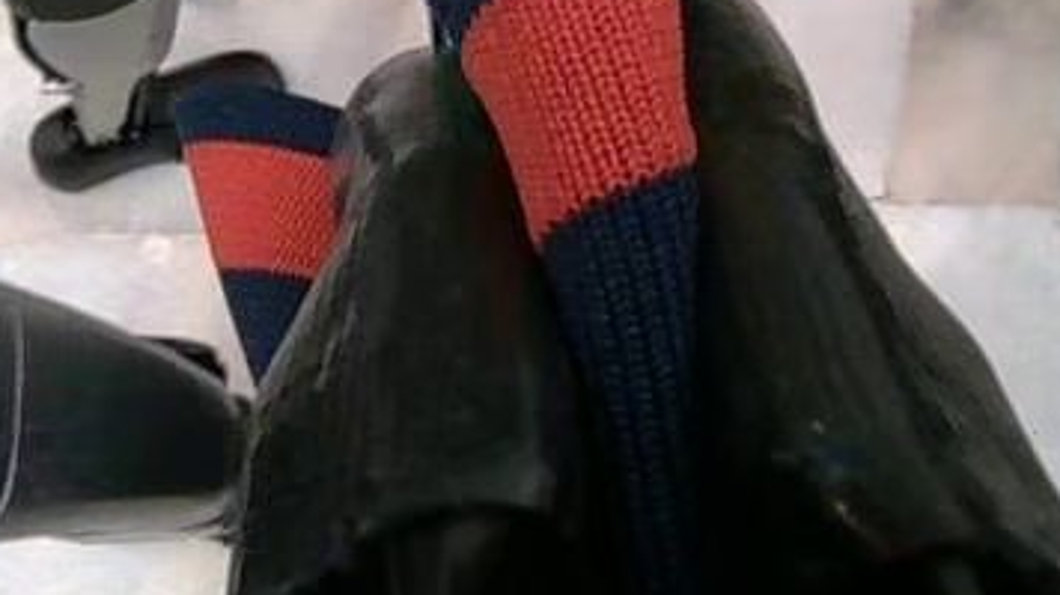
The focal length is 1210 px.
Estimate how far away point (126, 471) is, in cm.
39.3
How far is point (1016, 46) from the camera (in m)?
0.921
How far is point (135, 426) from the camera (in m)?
0.398
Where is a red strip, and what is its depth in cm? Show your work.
Pixel: (576, 49)
Endpoints: (491, 118), (682, 42)
Size in pixels = √((682 - 491)² + (118 - 42)²) = 206 px
True size ≈ 1.1 cm
Depth = focal length × true size / size in pixels = 1210 × 1.1 / 206 = 6.5 cm
